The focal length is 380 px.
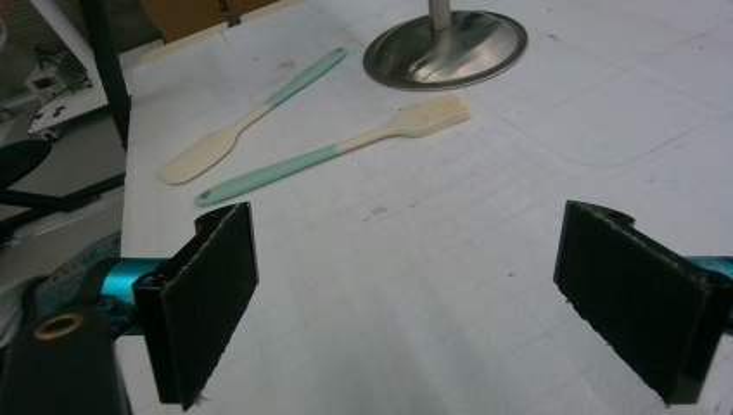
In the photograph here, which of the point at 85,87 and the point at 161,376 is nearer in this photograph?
the point at 161,376

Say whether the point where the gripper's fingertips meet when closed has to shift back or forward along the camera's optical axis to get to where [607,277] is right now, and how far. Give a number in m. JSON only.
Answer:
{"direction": "back", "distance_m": 0.030}

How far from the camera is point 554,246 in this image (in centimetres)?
18.7

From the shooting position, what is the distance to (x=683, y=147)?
0.21 meters

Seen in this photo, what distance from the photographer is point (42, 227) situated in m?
1.35

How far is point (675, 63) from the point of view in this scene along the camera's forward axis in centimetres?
26.3

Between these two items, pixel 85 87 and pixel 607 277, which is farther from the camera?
pixel 85 87

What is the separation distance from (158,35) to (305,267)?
9.072 feet

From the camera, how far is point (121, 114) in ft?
1.28

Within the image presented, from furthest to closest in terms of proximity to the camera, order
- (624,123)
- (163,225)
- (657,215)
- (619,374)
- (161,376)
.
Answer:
(163,225), (624,123), (657,215), (619,374), (161,376)

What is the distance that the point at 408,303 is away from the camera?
0.18 metres

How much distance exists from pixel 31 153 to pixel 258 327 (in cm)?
35.0

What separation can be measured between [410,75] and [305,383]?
0.826 feet

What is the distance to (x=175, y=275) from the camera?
0.218ft

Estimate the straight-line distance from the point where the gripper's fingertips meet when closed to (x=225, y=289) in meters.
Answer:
0.05

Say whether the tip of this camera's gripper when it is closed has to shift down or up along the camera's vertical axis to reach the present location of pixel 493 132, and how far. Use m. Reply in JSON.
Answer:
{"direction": "up", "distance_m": 0.059}

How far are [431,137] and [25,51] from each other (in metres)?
2.82

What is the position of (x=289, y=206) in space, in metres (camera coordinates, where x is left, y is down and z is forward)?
(0.050, -0.001, 0.246)

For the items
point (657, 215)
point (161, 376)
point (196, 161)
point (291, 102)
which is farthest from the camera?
point (291, 102)

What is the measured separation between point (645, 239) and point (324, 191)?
19.4 centimetres

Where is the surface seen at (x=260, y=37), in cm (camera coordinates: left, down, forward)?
(13.0, -21.0, 46.0)

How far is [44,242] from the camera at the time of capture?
1.28 meters

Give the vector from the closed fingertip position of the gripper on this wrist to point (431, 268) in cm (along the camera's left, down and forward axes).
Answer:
(-2.5, 2.3, 8.1)

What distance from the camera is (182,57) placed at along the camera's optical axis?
467mm

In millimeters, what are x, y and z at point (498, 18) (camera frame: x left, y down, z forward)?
(-125, -179, 352)

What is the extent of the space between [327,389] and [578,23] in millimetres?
357

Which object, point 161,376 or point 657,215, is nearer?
point 161,376
